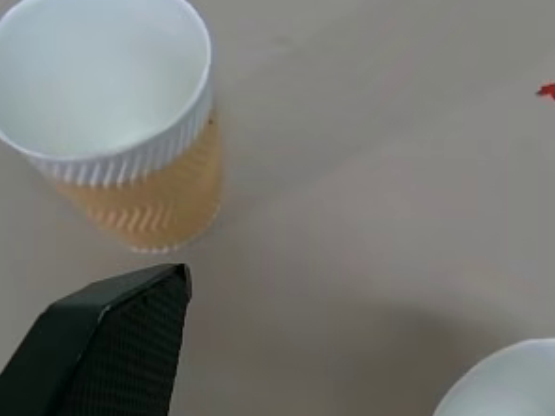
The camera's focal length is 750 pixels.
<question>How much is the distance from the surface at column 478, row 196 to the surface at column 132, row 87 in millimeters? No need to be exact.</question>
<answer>approximately 144 mm</answer>
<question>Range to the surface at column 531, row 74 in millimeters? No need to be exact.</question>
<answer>approximately 326 mm</answer>
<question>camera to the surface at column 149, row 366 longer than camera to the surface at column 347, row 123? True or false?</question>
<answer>false</answer>
